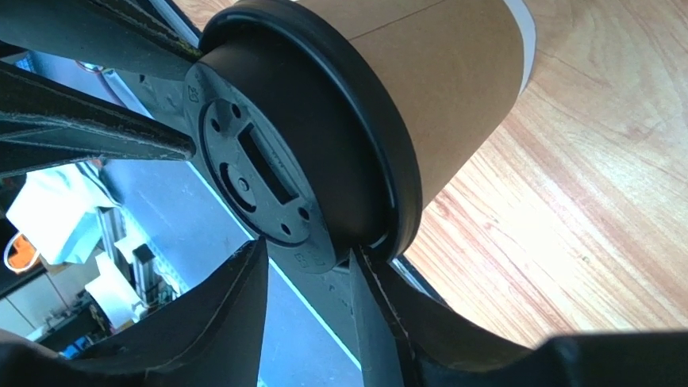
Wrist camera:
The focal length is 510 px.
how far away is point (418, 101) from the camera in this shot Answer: 0.132 m.
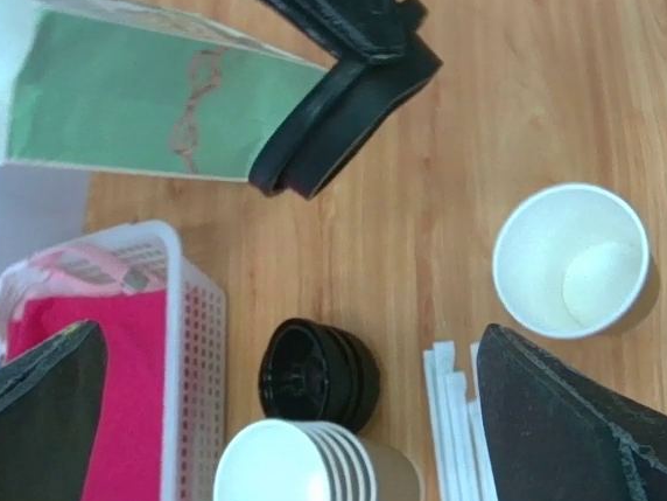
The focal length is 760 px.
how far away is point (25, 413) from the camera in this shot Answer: 0.103 m.
